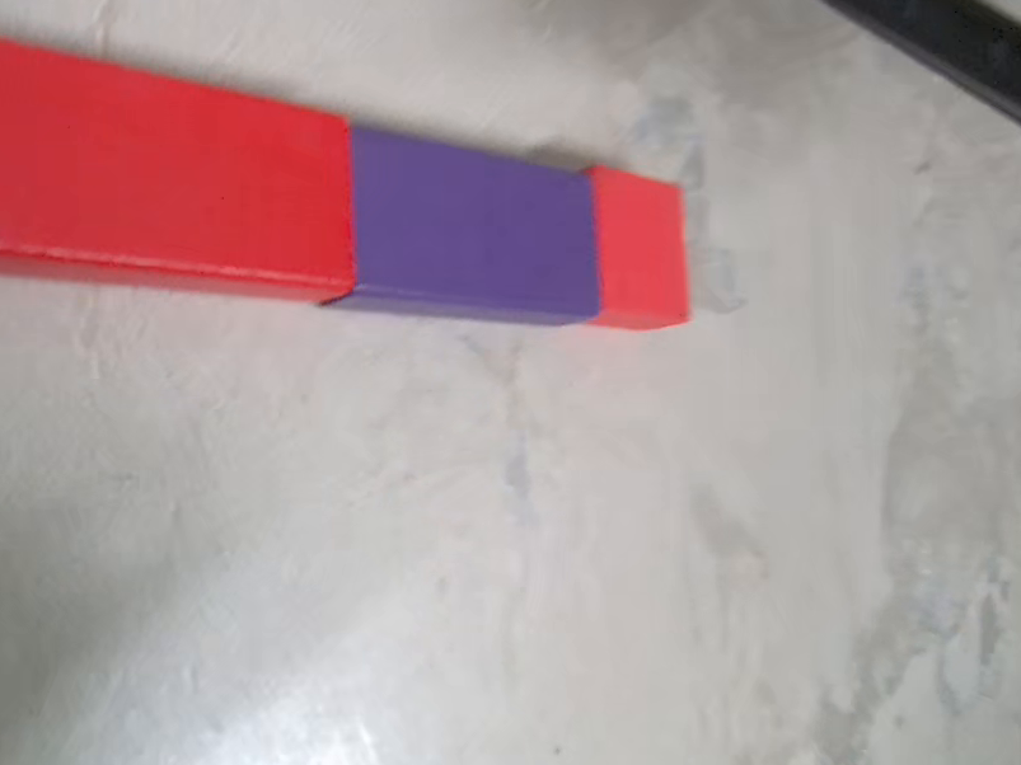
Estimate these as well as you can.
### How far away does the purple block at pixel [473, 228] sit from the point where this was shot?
~157 mm.

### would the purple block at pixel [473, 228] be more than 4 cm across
Nope.

